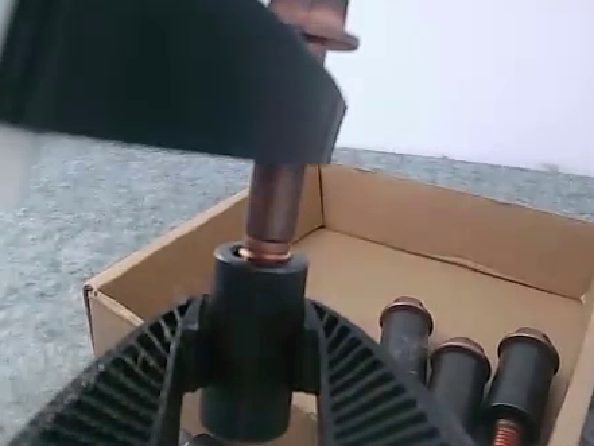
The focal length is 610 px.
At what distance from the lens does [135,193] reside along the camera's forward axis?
38.4 cm

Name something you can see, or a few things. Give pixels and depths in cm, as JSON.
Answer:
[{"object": "bolt", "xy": [305, 10], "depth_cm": 10.1}, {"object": "black sleeve", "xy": [252, 340], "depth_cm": 11.4}]

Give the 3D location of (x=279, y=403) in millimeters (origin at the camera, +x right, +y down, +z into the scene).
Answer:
(-3, 35, 119)

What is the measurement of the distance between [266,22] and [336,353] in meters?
0.06

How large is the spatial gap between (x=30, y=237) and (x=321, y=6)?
0.28m

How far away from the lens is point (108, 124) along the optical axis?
6.0cm

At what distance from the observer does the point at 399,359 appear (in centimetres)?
21.8

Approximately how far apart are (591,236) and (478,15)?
185mm

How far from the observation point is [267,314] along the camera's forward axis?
0.11m

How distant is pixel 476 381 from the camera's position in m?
0.21

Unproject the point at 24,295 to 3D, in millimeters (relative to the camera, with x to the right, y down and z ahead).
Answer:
(-126, 34, 284)

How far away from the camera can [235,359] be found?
11.5cm

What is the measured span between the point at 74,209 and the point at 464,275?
22.7 cm

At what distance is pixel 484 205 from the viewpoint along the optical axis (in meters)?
0.28

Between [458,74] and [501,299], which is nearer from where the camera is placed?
[501,299]

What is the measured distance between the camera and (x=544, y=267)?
10.69 inches

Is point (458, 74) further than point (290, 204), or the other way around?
point (458, 74)

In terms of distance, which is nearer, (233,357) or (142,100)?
(142,100)
